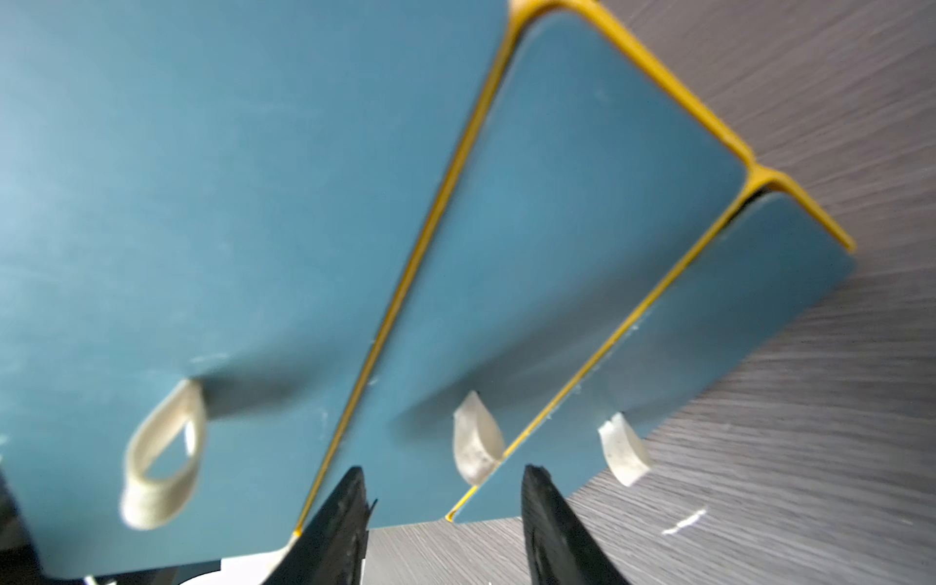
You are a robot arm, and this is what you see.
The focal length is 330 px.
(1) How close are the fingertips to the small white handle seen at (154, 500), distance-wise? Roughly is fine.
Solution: 3 inches
